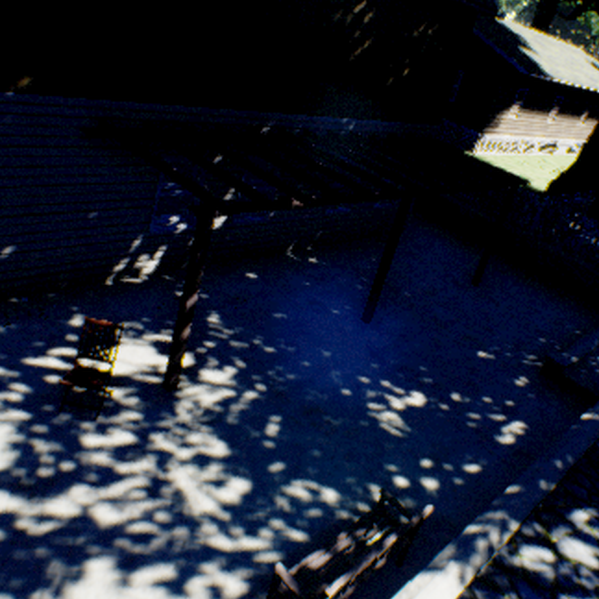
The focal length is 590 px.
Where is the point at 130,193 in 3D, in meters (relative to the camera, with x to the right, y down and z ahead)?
(-3.03, -2.00, 10.79)

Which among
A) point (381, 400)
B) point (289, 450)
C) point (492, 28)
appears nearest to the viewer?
point (289, 450)

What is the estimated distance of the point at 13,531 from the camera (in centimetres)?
688

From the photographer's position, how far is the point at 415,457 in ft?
30.7

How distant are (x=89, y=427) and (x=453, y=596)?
16.4 ft

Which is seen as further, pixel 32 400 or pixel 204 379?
pixel 204 379

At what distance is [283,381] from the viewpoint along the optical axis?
10.2 metres

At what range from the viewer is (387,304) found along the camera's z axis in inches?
537

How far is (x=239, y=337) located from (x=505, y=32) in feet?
87.7

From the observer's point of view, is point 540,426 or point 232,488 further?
point 540,426

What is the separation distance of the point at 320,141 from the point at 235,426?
6520 millimetres

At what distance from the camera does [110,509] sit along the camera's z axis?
737cm

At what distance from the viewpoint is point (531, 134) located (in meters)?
31.2

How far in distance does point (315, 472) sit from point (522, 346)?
700 cm

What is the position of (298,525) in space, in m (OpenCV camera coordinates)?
(0.03, 2.72, 7.78)

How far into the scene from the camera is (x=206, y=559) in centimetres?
711

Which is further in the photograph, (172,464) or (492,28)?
(492,28)

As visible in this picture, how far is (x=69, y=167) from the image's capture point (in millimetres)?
9745

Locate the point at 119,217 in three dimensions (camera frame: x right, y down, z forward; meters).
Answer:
(-3.24, -1.58, 10.92)

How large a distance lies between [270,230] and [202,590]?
8551 mm

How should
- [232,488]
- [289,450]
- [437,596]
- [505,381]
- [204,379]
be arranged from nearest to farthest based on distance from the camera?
[437,596], [232,488], [289,450], [204,379], [505,381]

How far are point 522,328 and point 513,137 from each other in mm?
18788

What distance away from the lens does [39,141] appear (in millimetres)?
9187
